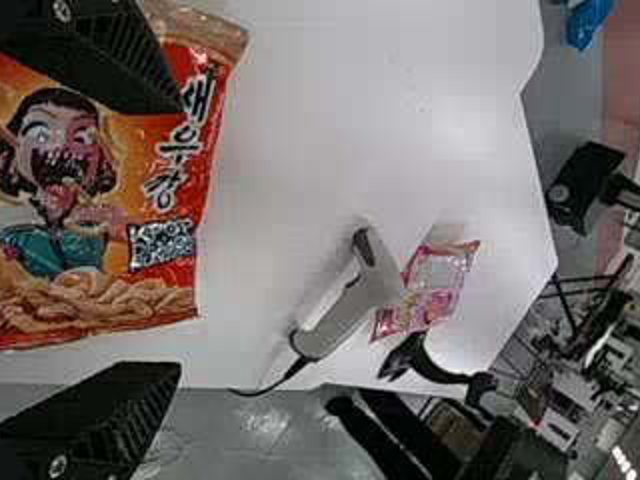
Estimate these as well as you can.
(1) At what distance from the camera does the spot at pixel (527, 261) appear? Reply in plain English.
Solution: Along the camera's viewing axis, the spot at pixel (527, 261) is 4.0 ft out.
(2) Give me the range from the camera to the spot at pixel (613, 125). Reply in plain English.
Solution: From the lens, the spot at pixel (613, 125) is about 12.0 ft away.
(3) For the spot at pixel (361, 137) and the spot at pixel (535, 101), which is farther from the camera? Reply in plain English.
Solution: Given the spot at pixel (361, 137) and the spot at pixel (535, 101), the farther one from the lens is the spot at pixel (535, 101).
